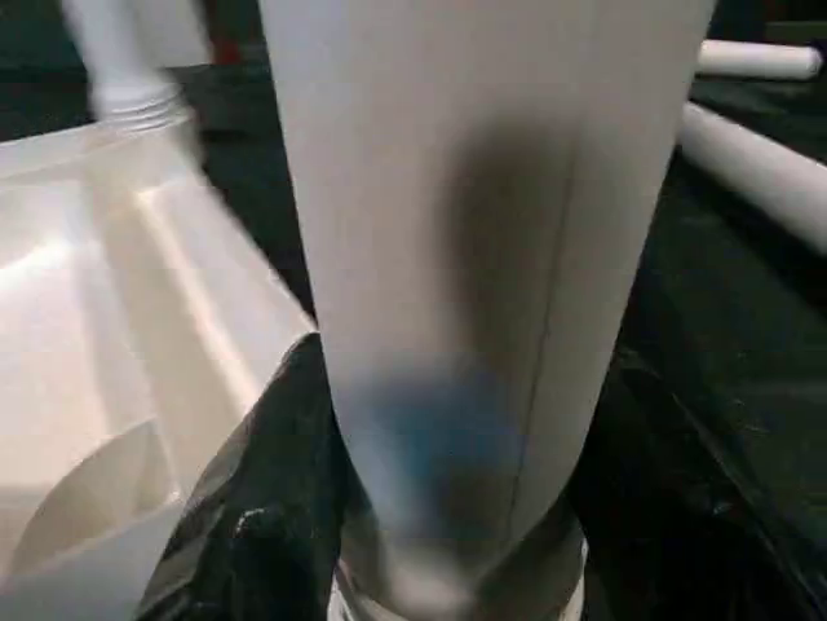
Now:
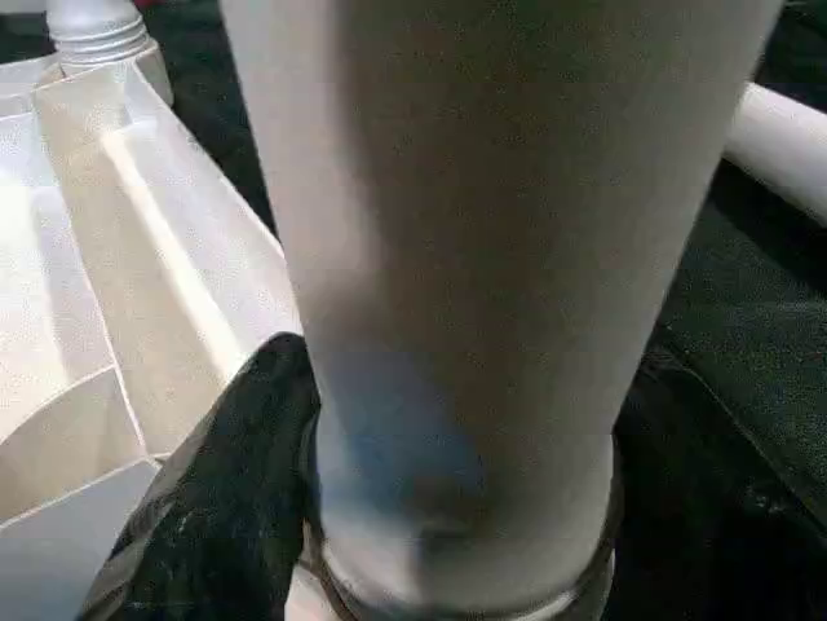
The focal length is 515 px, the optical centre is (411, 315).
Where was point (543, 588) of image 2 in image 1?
out of view
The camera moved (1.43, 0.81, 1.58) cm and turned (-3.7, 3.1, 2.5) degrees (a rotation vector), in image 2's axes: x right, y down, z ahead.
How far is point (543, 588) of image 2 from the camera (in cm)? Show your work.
In image 1: out of view, so can't triangulate
Depth: about 7.7 cm
